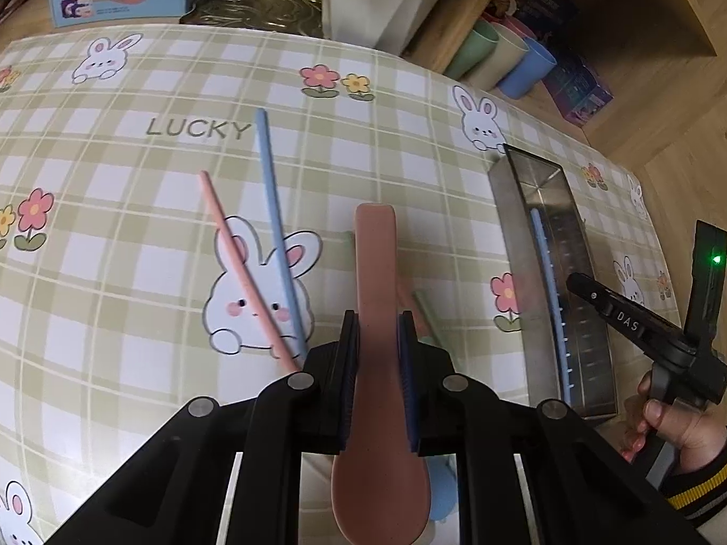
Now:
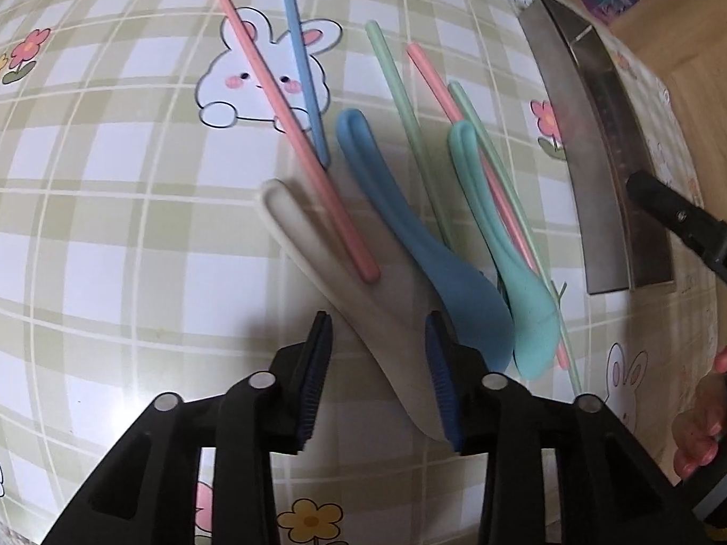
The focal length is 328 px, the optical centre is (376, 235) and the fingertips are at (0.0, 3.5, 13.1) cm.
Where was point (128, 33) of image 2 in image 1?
[131, 234]
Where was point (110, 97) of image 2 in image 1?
[128, 308]
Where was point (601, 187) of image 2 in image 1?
[547, 358]
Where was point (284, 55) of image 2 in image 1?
[273, 278]
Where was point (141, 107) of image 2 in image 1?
[158, 326]
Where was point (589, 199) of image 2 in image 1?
[539, 366]
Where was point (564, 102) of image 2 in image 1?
[522, 270]
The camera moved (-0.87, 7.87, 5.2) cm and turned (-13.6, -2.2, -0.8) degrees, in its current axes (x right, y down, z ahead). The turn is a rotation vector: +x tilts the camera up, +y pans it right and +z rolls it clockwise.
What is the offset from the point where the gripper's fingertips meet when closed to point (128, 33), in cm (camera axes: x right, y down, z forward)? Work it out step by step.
Same point in image 1: (131, 234)
Lens distortion: too large to triangulate
Depth ≈ 12.9 cm
Right of the camera ≈ -15.4 cm
Down from the camera ≈ -12.5 cm
Offset = (right, down, depth) - fingertips = (-15.4, -12.5, 12.9) - (0.0, 3.5, 13.1) = (-15.4, -16.0, -0.2) cm
Between the fingers? no
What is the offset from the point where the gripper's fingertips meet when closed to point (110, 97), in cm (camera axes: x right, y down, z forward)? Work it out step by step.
Same point in image 1: (128, 308)
Lens distortion: too large to triangulate
Depth ≈ 12.1 cm
Right of the camera ≈ -14.3 cm
Down from the camera ≈ -7.4 cm
Offset = (right, down, depth) - fingertips = (-14.3, -7.4, 12.1) - (0.0, 3.5, 13.1) = (-14.3, -10.9, -1.0) cm
Between the fingers? no
